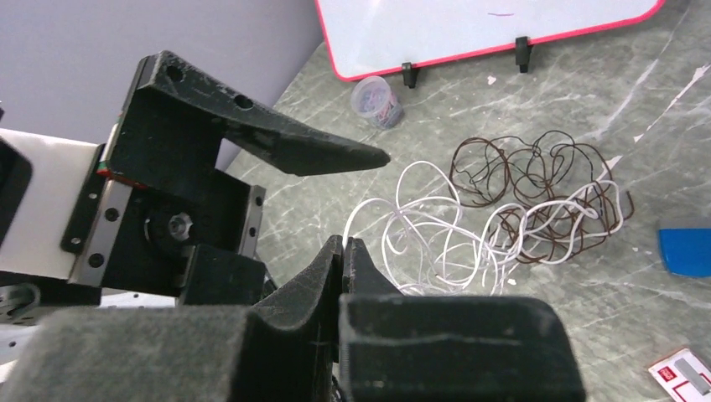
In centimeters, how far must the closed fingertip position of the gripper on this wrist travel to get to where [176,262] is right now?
9.4

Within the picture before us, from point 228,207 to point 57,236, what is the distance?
0.08m

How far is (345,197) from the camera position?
0.55 meters

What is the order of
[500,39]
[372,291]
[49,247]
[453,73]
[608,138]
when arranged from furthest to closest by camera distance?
[453,73]
[500,39]
[608,138]
[49,247]
[372,291]

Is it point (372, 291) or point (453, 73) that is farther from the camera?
point (453, 73)

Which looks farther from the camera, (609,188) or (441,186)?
(441,186)

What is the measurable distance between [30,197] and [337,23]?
49.1cm

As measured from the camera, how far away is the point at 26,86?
1.524 ft

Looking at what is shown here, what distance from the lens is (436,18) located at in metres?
0.47

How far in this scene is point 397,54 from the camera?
51.9 cm

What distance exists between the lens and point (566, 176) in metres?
0.40

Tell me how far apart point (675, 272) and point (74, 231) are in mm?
440

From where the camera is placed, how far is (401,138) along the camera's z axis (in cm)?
52.7

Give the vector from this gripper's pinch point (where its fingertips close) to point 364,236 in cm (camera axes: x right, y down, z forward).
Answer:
(0.9, 3.4, 36.9)

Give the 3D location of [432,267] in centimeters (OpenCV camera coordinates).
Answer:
(8.8, 8.6, 45.6)

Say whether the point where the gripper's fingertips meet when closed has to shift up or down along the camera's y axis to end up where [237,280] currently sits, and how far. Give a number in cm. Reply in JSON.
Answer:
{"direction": "down", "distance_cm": 2.5}

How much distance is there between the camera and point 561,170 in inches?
16.09

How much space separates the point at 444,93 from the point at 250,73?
0.35 meters

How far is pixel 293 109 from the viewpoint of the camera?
25.89 inches

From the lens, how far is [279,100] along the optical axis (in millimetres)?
682

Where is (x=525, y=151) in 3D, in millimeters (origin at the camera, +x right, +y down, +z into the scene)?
(195, -58, 434)

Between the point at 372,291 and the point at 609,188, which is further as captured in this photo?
the point at 609,188

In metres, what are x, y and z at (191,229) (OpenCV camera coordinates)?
(-0.090, 0.016, 0.192)

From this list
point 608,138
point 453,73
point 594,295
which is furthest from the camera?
point 453,73

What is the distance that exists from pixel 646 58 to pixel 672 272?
0.23 meters

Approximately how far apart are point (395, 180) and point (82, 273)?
0.41 m

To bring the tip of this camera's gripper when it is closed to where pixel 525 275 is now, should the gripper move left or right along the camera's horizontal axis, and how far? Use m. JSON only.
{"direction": "right", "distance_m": 0.187}
